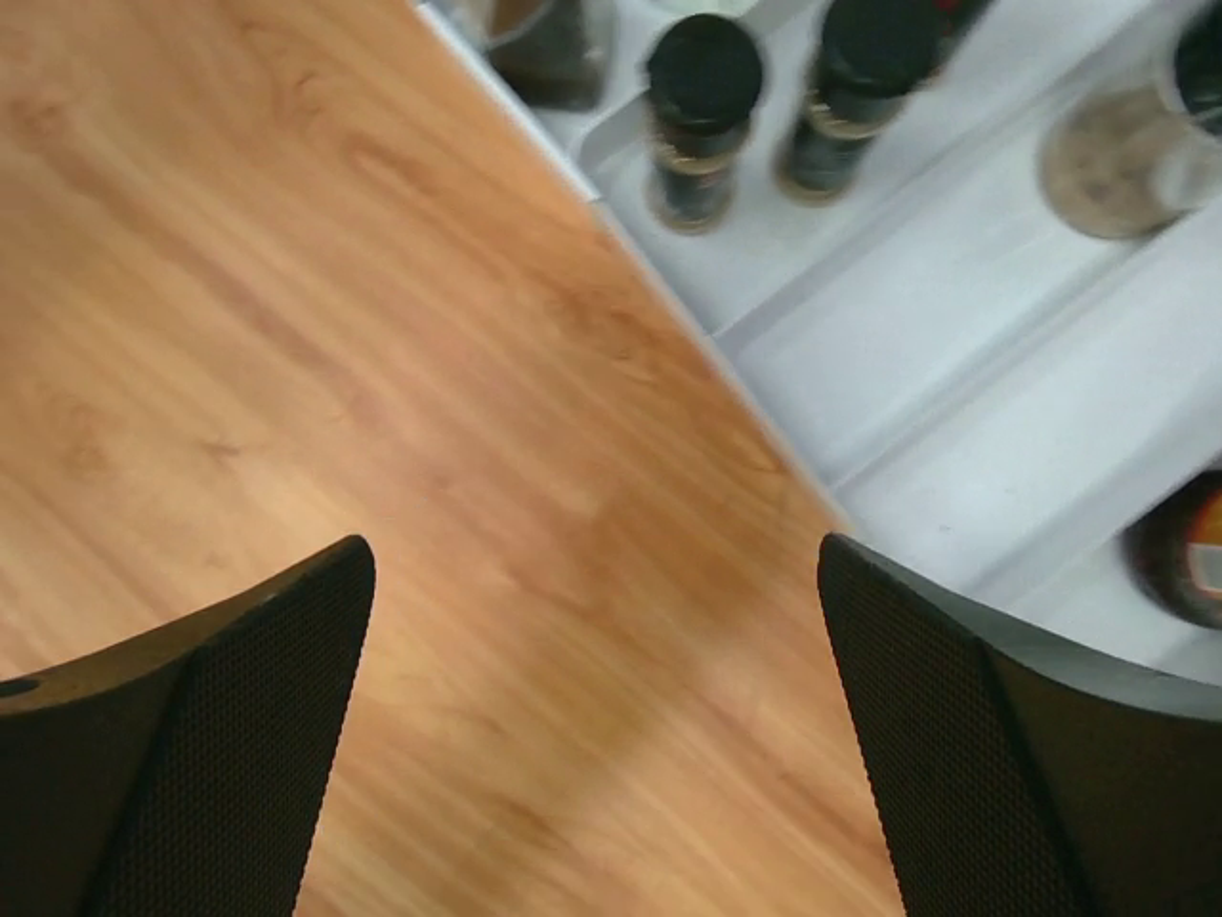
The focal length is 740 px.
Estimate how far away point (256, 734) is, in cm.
9.9
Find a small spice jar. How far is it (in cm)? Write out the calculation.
Location: (707, 65)
Edges: (650, 123), (749, 123)
Apparent span = 749 − 650 = 99 px
Physical span ≈ 3.3 cm
Depth = focal length × physical span ÷ apparent span = 740 × 3.3 ÷ 99 = 24.7 cm
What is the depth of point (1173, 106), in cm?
25.0
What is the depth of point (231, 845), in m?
0.092
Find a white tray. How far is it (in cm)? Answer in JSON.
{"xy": [990, 381], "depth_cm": 33.0}
